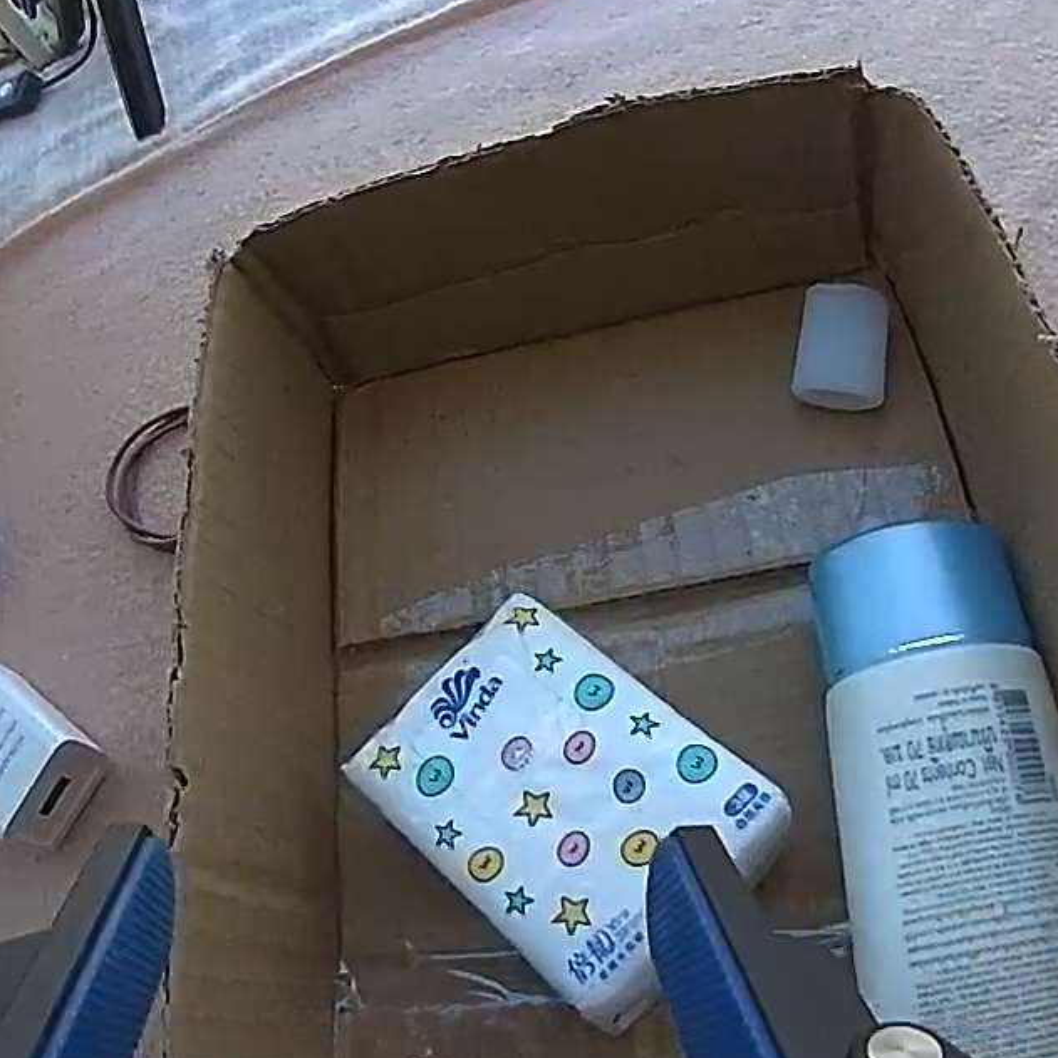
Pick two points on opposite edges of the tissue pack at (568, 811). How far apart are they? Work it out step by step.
Real size ≈ 5.3 cm
Edge pixels: (474, 906), (674, 706)
Apparent size = √((674 - 474)² + (906 - 706)²) = 283 px
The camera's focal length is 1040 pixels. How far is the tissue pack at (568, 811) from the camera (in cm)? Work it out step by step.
Distance = focal length · real size / apparent size = 1040 · 5.3 / 283 = 19.5 cm
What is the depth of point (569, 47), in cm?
32.3
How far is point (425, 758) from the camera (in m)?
0.203
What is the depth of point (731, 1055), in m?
0.082
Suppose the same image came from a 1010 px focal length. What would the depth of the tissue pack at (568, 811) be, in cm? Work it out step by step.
Distance = focal length · real size / apparent size = 1010 · 5.3 / 283 = 18.9 cm
